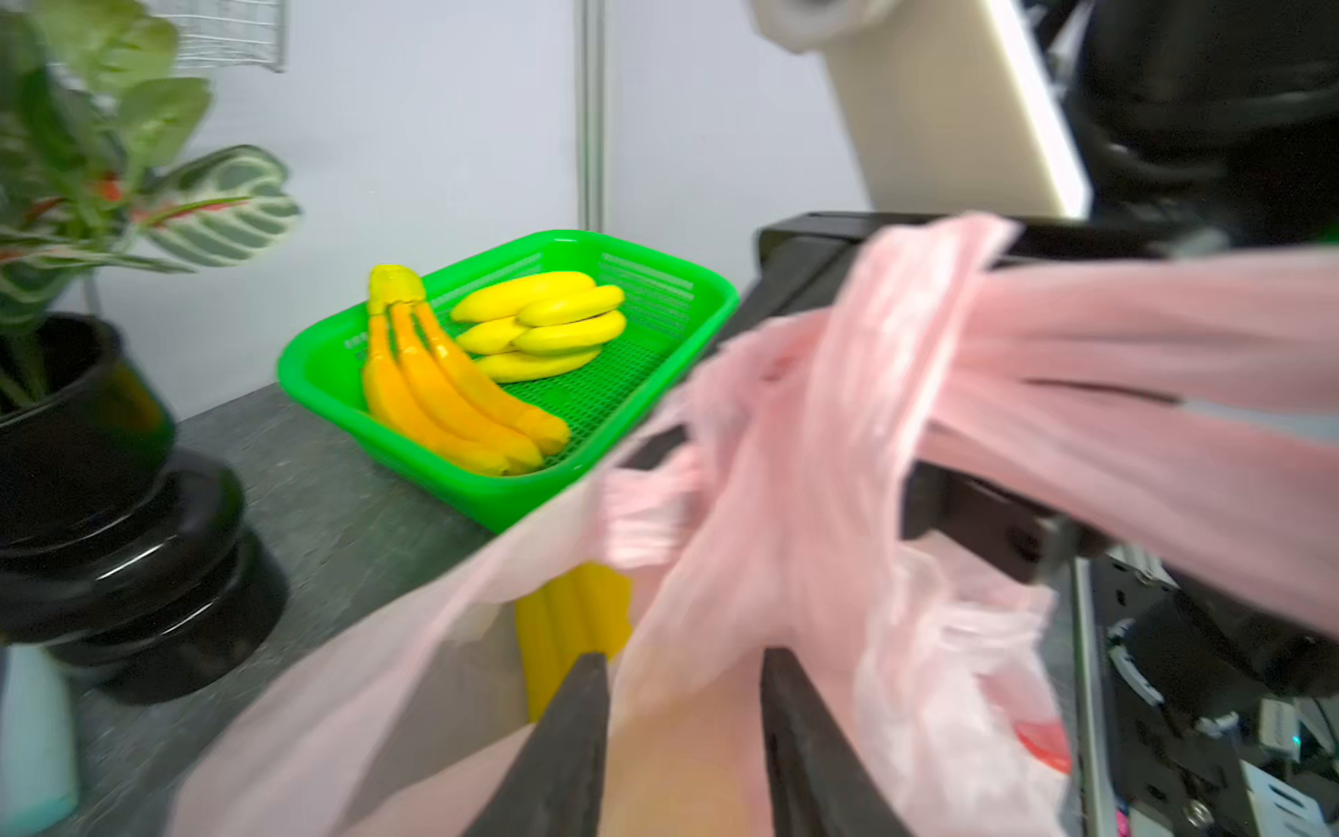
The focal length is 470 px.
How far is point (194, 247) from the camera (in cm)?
22.0
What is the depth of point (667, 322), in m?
0.575
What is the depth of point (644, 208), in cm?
75.1
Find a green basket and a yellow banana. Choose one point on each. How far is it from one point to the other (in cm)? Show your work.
Green basket: at (681, 303), depth ≈ 56.0 cm
Yellow banana: at (588, 303), depth ≈ 49.2 cm
Offset in the image plane ≈ 9.9 cm
Depth offset = 56.0 - 49.2 = 6.8 cm
Straight-line distance = sqrt(offset in the image plane^2 + depth offset^2) = sqrt(9.9^2 + 6.8^2) = 12.0 cm
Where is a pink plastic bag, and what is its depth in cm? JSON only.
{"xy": [858, 402], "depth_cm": 6.4}
